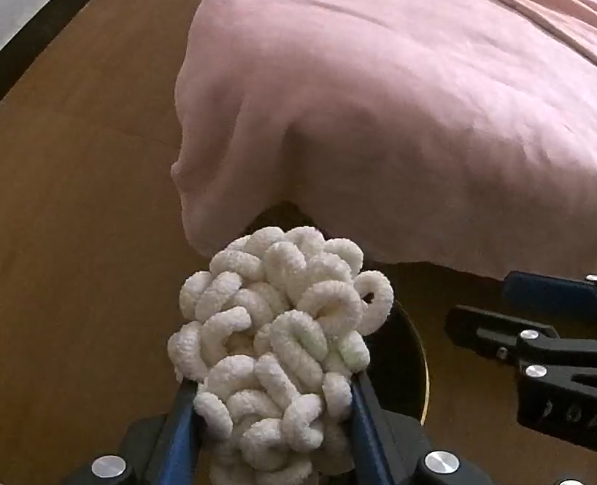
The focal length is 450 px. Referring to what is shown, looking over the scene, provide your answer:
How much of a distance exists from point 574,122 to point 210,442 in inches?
20.31

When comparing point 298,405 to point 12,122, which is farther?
point 12,122

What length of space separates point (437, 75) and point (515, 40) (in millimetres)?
242

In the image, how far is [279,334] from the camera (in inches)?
4.56

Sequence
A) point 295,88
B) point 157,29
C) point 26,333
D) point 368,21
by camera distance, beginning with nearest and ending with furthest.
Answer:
point 295,88
point 368,21
point 26,333
point 157,29

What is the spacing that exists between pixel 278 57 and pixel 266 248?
0.924 feet

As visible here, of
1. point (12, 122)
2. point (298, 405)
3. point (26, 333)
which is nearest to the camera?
point (298, 405)

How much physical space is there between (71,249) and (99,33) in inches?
23.80

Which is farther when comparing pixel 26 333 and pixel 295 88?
pixel 26 333

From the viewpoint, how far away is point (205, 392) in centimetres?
10.5

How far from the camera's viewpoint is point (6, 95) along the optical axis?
824 millimetres

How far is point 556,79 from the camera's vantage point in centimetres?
49.6

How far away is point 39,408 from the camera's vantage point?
1.899ft

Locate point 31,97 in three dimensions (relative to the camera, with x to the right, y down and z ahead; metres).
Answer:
(-0.586, -0.334, 0.834)

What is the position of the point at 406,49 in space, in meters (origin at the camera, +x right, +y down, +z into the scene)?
(0.107, -0.189, 0.401)

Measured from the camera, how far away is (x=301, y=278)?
0.411 feet

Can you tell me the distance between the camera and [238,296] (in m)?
0.122

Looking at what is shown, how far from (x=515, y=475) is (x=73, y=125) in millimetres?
1095

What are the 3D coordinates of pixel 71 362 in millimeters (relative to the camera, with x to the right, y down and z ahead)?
(-356, 187, 625)

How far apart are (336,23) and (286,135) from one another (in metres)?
0.128

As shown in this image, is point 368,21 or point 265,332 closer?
point 265,332

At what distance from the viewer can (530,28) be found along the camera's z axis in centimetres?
55.3

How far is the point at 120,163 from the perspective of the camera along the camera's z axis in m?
0.803
